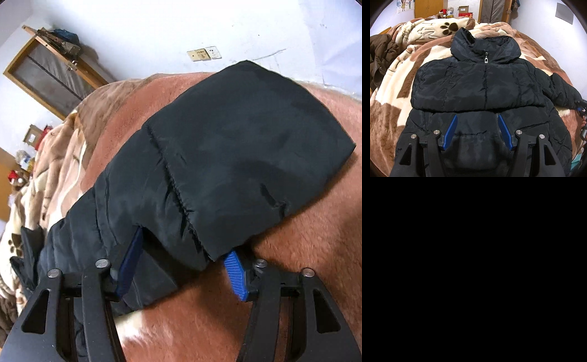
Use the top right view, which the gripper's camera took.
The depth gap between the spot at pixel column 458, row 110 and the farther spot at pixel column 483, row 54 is 106 millimetres.
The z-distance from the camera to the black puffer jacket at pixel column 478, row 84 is 200 millimetres.
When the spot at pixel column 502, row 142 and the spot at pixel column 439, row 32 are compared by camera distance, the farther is the spot at pixel column 439, row 32.
